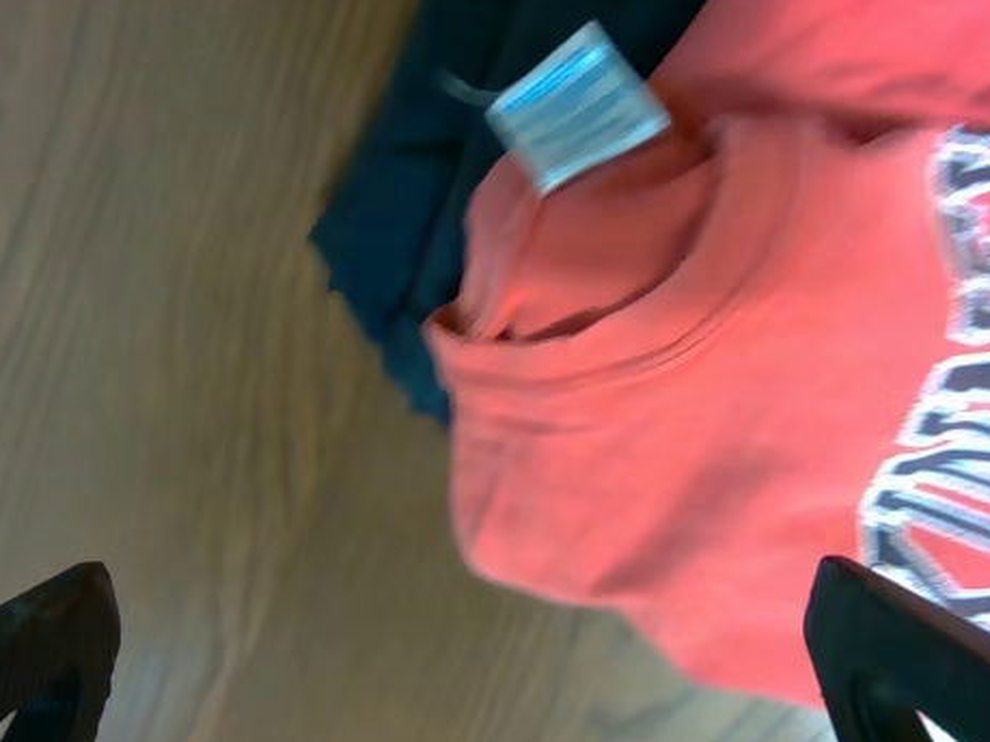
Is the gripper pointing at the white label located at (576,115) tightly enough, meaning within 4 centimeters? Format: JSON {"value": false}
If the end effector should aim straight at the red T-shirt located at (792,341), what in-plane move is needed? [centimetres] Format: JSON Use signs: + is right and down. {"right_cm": 8.4, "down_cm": -0.2}
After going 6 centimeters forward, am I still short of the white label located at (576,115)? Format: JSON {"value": true}
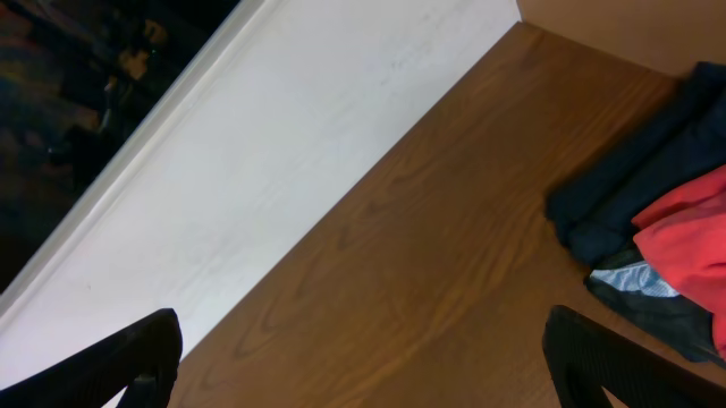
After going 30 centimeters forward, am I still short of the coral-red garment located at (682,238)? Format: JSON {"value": false}
